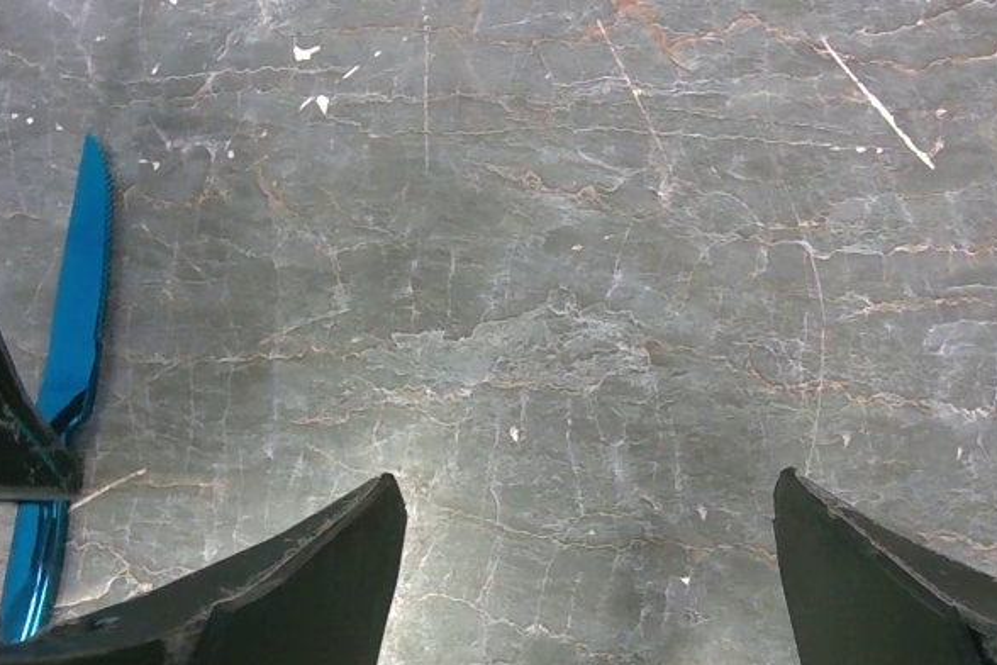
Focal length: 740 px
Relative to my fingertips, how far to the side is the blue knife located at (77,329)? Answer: Just about 19.9 cm to the left.
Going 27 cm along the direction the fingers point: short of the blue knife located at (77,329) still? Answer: no
